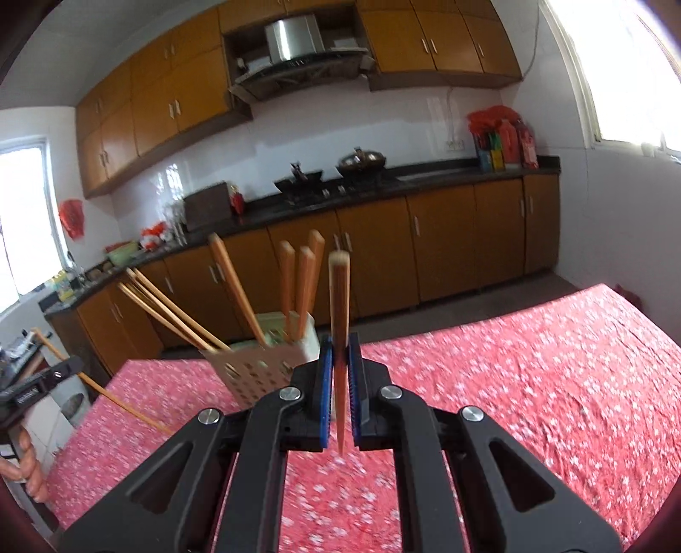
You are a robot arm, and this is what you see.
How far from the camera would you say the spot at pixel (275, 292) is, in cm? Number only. 149.9
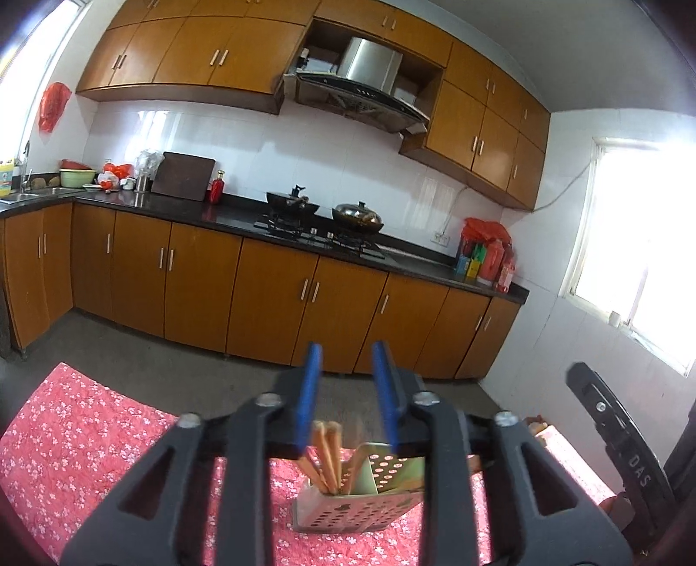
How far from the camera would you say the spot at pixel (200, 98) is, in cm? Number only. 120.9
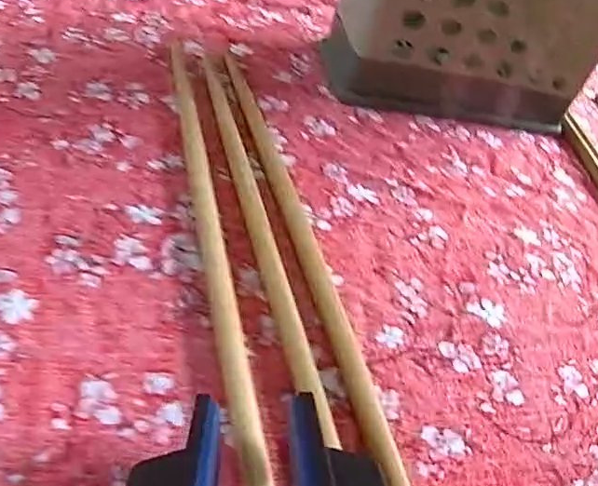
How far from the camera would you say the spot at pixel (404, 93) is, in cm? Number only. 24.8
